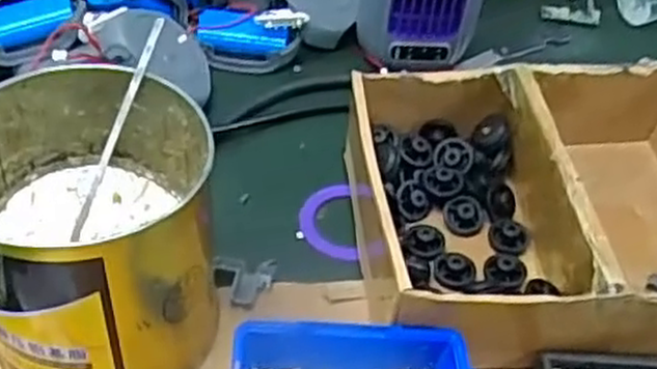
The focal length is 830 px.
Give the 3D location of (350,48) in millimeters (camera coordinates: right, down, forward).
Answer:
(15, -100, 617)

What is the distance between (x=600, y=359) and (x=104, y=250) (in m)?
0.250

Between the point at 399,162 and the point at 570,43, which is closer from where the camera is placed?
the point at 399,162

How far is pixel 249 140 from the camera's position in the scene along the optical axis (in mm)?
546

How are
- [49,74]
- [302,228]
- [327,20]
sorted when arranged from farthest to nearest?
[327,20], [302,228], [49,74]

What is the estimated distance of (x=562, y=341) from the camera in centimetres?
42.1

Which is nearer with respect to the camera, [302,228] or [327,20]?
[302,228]

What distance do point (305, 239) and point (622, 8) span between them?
0.346 metres

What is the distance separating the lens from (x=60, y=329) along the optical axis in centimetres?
37.8

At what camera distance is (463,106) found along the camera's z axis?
1.709 feet

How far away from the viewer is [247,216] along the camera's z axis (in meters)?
0.502

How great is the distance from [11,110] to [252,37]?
234 mm

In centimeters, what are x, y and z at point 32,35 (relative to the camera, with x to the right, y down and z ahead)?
(-19.5, -9.8, 53.8)

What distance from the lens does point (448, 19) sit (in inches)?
23.02

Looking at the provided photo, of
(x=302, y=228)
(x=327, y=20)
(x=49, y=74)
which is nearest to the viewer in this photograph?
(x=49, y=74)

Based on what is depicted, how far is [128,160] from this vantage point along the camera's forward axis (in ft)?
1.437

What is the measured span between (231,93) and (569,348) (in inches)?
11.33

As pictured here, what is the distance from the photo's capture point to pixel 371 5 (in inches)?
23.28

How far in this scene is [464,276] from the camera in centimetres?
46.6

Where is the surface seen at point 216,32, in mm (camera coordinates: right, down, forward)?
(-81, -109, 597)

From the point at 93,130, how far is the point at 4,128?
0.154 feet

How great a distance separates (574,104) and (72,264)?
0.327 m

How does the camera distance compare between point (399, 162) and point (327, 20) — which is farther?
point (327, 20)
